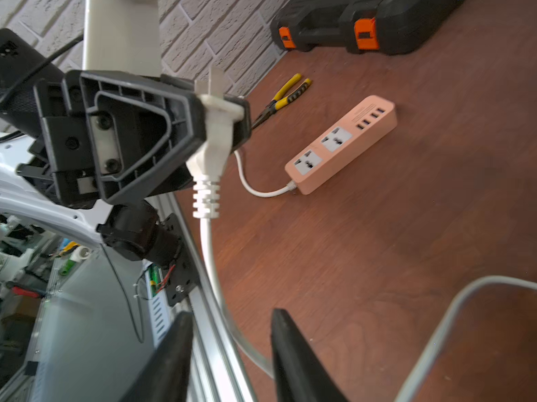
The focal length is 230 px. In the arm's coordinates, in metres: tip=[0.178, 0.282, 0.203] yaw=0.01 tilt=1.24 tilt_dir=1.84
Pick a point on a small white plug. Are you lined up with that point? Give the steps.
Small white plug: pixel (216, 134)
Going straight down, the gripper lands at: (358, 367)
Error right in the picture ~ 0.016 m, after correcting for the viewing angle (in raw pixels, the point is left of the landing spot)
Error up in the picture ~ 0.067 m
Picture right, in the arm's axes = (cos(yaw), sin(yaw)) = (cos(0.01), sin(0.01)) = (1.000, 0.010)
Picture up, in the arm's axes = (-sin(yaw), cos(yaw)) = (-0.010, 1.000)
Move = error right * picture right + error up * picture up = 0.016 * (1.000, 0.010) + 0.067 * (-0.010, 1.000) = (0.015, 0.067) m
New position = tip + move = (0.178, 0.282) + (0.015, 0.067) = (0.193, 0.349) m
Distance to move = sqrt(0.015**2 + 0.067**2) = 0.069 m
Lined up (within 0.02 m)? 0.069 >= 0.02, so no
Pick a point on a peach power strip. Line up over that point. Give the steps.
Peach power strip: pixel (342, 141)
Going straight down, the gripper lands at: (358, 367)
Error right in the picture ~ 0.060 m, after correcting for the viewing angle (in raw pixels, the point is left of the landing spot)
Error up in the picture ~ 0.240 m
Picture right, in the arm's axes = (cos(yaw), sin(yaw)) = (cos(0.01), sin(0.01)) = (1.000, 0.010)
Picture up, in the arm's axes = (-sin(yaw), cos(yaw)) = (-0.010, 1.000)
Move = error right * picture right + error up * picture up = 0.060 * (1.000, 0.010) + 0.240 * (-0.010, 1.000) = (0.058, 0.241) m
New position = tip + move = (0.178, 0.282) + (0.058, 0.241) = (0.236, 0.523) m
Distance to move = sqrt(0.058**2 + 0.241**2) = 0.248 m
Lined up before the move (within 0.02 m)? 0.248 >= 0.02, so no
